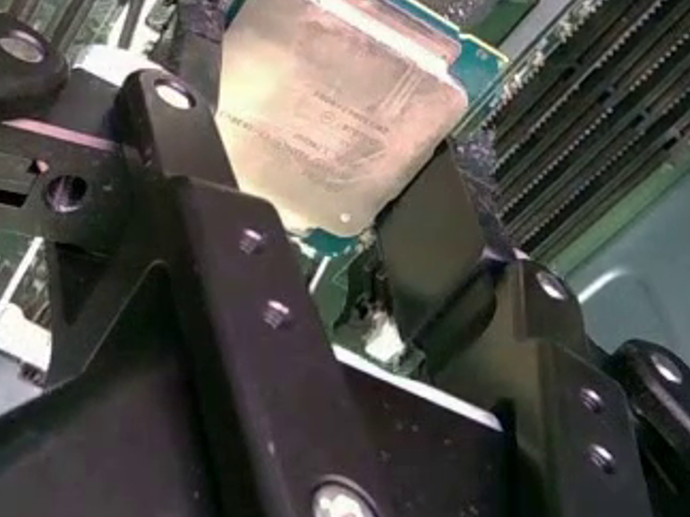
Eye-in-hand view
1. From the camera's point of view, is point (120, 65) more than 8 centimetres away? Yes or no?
yes
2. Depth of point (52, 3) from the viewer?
16.9 centimetres
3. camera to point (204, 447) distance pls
7.0 centimetres
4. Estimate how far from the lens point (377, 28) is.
13.9 centimetres
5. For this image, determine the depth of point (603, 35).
17.7 centimetres
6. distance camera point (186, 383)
7.5 centimetres
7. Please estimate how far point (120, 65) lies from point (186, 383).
5.9 centimetres
